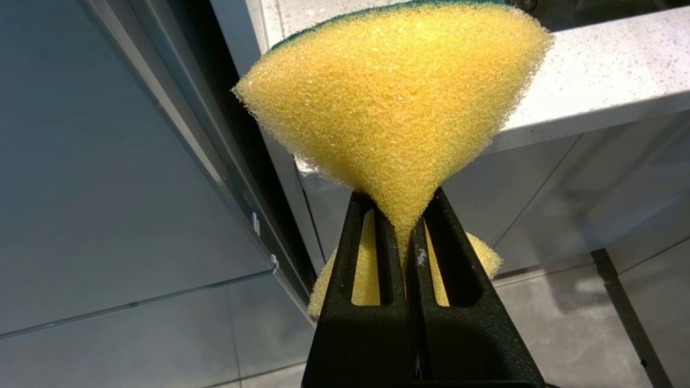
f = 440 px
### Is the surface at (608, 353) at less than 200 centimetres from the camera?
yes

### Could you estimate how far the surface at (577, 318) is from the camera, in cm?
Close to 105.8 centimetres.

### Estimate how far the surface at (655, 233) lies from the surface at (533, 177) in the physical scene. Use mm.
That's roughly 492 millimetres.

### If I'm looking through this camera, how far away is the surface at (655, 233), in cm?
It's roughly 83.3 centimetres from the lens.

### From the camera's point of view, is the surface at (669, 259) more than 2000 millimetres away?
no

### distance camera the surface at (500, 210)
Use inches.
Roughly 24.1 inches.

